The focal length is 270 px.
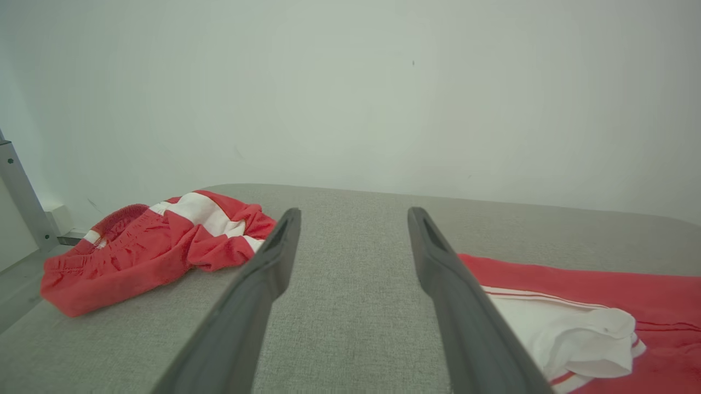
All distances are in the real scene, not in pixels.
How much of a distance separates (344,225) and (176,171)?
21.96 inches

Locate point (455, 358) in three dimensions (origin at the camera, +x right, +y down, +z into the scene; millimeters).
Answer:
(27, 38, 67)

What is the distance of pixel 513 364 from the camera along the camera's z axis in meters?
0.056

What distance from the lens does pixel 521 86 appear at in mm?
570

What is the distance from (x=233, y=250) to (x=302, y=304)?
9.2 centimetres

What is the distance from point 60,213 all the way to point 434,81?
1.081 metres

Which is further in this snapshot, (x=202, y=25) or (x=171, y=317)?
(x=202, y=25)

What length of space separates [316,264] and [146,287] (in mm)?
166

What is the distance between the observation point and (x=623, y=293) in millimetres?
247

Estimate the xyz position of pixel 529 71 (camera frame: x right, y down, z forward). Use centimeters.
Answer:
(38.4, -29.8, 55.6)

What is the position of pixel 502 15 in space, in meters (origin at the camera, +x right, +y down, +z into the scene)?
(0.304, -0.392, 0.517)

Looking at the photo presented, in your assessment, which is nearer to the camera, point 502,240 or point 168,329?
point 168,329

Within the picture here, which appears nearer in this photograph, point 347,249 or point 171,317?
point 171,317

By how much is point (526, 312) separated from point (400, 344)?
0.385 feet

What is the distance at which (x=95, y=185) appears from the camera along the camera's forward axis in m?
0.712

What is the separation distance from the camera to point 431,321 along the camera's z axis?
0.811 ft

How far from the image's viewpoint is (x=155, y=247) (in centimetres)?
27.6

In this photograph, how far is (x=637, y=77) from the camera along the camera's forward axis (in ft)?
1.793

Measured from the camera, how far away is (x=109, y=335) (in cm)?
22.4

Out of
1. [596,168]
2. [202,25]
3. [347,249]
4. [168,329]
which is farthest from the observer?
[596,168]

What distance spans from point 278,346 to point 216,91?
59.2cm

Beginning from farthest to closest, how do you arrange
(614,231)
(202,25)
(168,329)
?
(202,25) > (614,231) > (168,329)

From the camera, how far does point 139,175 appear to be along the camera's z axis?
69.5 cm
